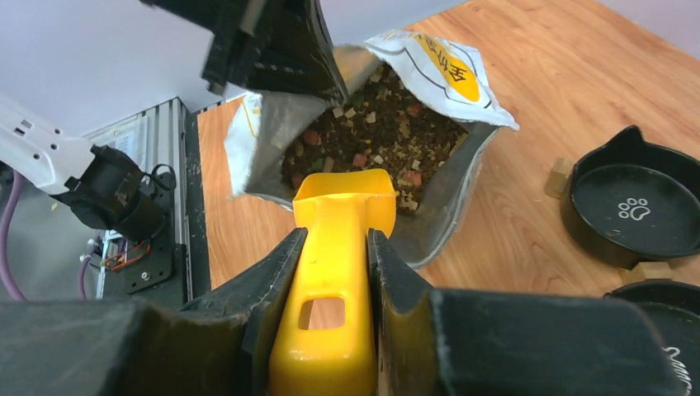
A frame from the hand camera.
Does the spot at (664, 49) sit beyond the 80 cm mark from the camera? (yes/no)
no

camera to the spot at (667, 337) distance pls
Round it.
29 cm

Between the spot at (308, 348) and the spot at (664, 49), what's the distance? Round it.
66 cm

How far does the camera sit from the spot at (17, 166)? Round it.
37 cm

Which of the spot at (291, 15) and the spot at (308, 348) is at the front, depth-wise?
the spot at (308, 348)

